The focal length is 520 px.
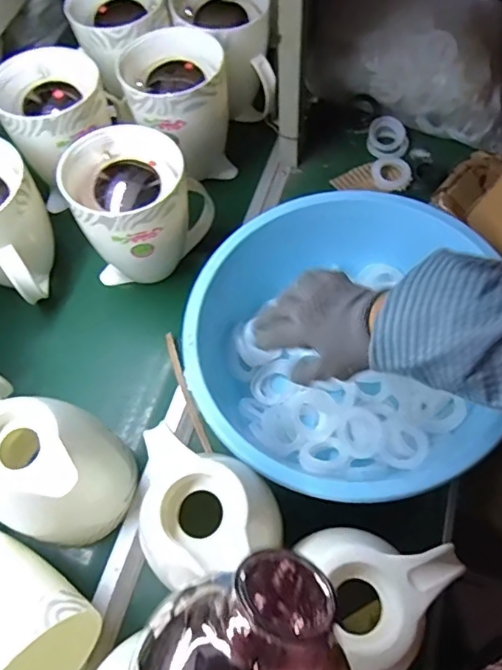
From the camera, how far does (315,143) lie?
90.9 centimetres

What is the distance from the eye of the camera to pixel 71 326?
804 millimetres

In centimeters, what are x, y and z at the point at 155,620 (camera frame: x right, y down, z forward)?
(-6.2, 18.3, 33.2)

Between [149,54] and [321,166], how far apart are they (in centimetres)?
31.5

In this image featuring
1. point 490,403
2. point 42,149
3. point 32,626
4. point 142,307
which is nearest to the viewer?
point 490,403

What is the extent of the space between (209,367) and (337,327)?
20.7 cm

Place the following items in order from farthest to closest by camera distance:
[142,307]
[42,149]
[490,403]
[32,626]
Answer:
1. [142,307]
2. [42,149]
3. [32,626]
4. [490,403]

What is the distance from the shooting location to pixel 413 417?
0.61m

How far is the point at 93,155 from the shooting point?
67.8 cm

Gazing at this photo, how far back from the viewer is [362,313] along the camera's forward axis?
1.391ft

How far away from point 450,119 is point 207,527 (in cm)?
76.0

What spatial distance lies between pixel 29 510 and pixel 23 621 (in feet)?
0.32

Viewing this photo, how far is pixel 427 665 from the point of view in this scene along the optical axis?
1.771 ft

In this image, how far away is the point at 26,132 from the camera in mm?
711

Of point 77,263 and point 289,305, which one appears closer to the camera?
point 289,305

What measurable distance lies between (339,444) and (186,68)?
56.5cm

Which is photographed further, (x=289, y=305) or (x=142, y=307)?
(x=142, y=307)

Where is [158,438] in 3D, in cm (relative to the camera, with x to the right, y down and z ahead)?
(-8.8, 9.9, 49.5)

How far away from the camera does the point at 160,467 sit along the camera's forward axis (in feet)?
1.56

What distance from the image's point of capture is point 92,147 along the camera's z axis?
0.68 meters

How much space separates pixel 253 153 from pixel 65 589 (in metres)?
0.71

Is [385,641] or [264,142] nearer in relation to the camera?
[385,641]

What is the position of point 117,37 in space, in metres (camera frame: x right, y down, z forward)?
(-0.201, -0.447, 0.786)
